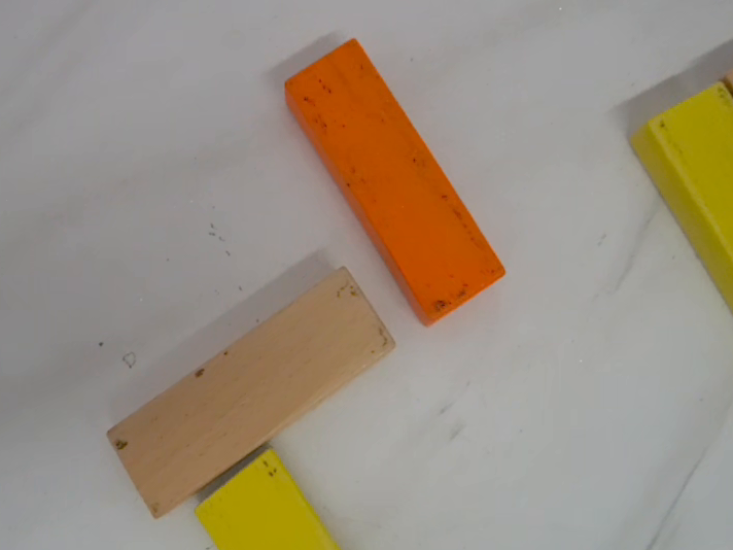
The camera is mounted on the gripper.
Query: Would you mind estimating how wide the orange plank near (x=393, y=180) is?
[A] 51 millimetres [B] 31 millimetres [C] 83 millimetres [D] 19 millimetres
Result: B
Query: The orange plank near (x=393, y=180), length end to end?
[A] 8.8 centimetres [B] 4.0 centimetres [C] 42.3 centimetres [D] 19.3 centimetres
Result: A
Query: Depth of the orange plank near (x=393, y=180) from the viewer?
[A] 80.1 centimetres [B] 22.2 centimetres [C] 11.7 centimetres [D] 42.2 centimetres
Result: B
